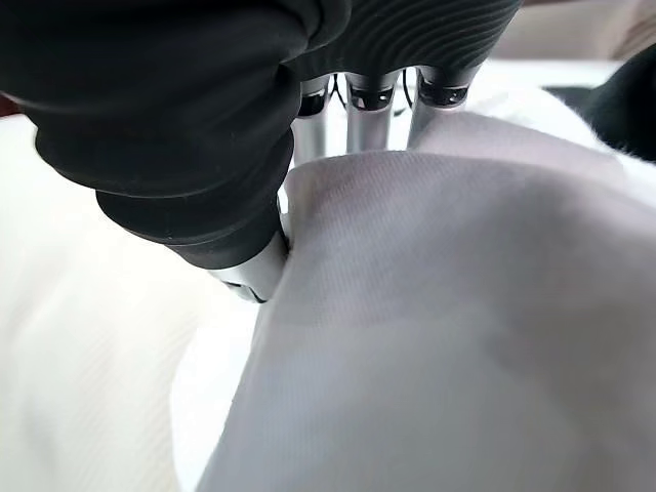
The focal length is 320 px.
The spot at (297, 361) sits 3.6 inches from the camera.
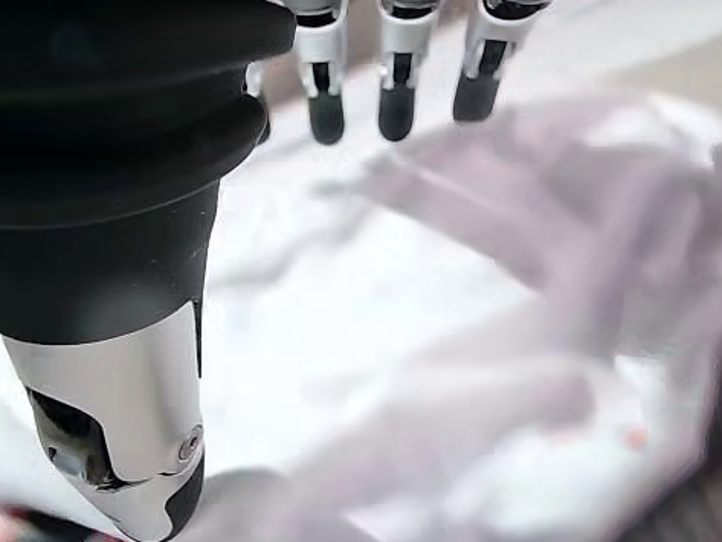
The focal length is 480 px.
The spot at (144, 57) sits 1.8 inches from the camera.
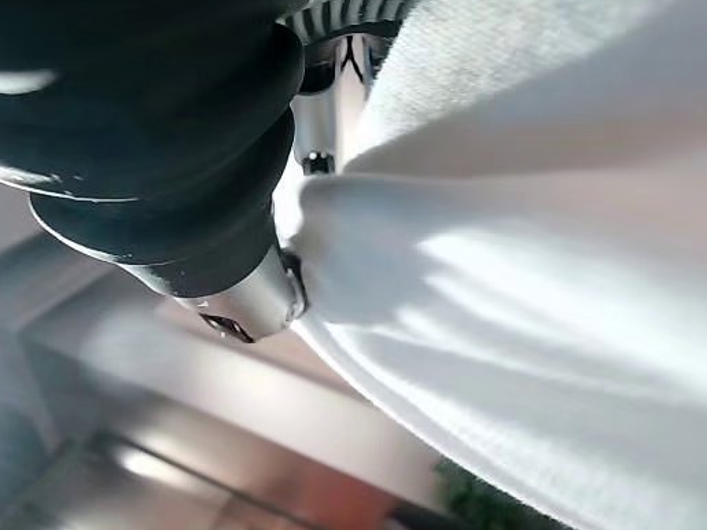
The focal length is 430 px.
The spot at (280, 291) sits 4.1 inches from the camera.
